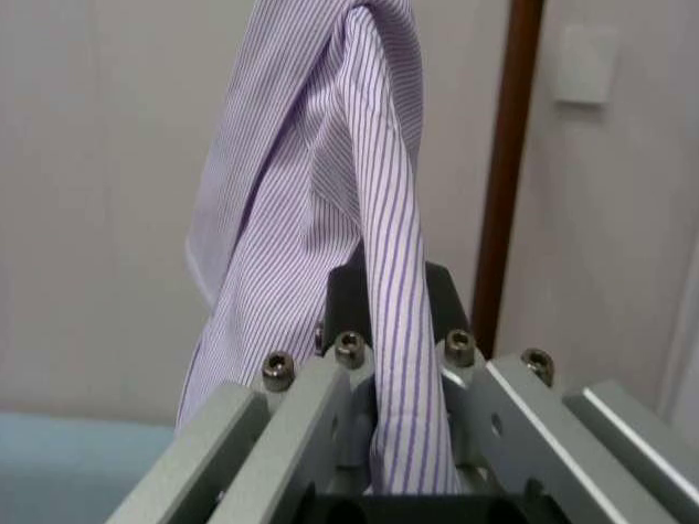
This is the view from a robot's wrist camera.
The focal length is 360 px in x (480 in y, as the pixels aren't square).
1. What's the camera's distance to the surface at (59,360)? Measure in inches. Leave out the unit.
28.1
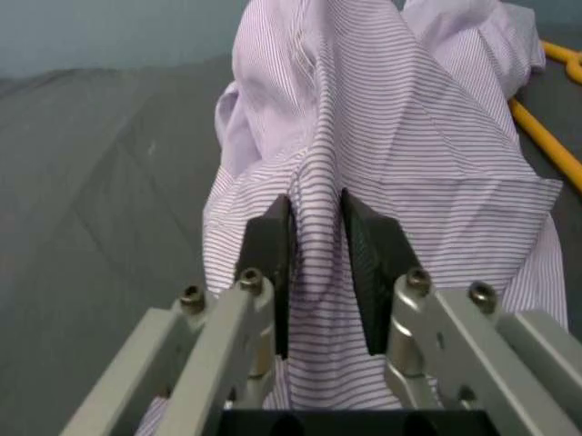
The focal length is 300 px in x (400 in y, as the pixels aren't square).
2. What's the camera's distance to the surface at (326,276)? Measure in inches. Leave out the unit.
5.3
